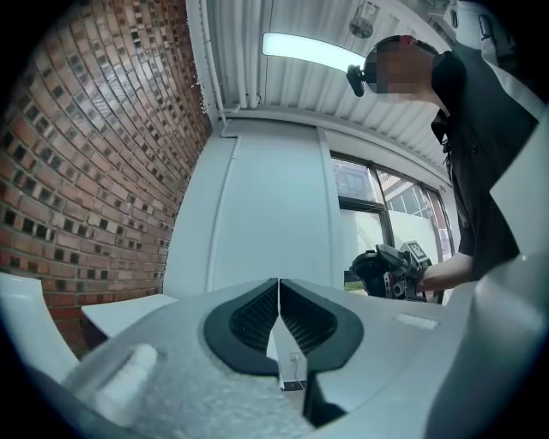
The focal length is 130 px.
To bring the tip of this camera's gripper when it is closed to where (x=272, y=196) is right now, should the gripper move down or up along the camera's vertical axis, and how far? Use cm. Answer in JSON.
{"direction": "up", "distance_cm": 21.4}

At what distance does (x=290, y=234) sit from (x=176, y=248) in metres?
0.891

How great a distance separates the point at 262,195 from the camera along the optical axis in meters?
1.049

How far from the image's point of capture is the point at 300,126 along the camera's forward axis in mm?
1441

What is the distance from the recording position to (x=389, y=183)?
1.710m

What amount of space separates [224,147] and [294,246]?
1.202 m

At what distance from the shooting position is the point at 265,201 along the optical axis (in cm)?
103.6

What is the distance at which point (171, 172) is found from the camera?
0.789 m

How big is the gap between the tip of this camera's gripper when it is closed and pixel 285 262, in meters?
0.826

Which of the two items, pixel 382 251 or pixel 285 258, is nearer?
pixel 382 251

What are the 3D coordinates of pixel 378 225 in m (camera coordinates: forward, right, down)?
(1.436, 1.338, 0.126)

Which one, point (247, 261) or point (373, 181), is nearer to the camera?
point (247, 261)

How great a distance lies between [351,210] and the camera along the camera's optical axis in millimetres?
1453

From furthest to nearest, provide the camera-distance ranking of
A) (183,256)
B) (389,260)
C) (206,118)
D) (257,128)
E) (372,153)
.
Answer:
(372,153)
(257,128)
(206,118)
(183,256)
(389,260)

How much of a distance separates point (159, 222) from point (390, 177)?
10.120 ft

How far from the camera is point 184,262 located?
0.814m

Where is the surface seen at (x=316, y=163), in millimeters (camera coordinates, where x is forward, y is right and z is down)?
(1228, 413, -538)

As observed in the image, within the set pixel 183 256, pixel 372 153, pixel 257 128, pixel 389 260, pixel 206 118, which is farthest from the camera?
pixel 372 153

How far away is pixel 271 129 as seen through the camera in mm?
1361

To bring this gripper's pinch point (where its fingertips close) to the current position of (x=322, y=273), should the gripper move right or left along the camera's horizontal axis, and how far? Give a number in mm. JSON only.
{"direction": "right", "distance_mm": 336}

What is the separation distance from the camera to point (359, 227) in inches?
55.09

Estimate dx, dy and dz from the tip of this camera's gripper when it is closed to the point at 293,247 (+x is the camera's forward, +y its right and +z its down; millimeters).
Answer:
(819, 121, 174)

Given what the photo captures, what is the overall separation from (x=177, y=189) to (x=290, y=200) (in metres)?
0.937

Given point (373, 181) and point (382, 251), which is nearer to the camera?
point (382, 251)

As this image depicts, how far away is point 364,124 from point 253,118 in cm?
158.1

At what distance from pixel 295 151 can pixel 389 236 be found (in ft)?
5.038

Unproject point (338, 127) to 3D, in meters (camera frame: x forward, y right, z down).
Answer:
(1.406, 0.813, -1.166)
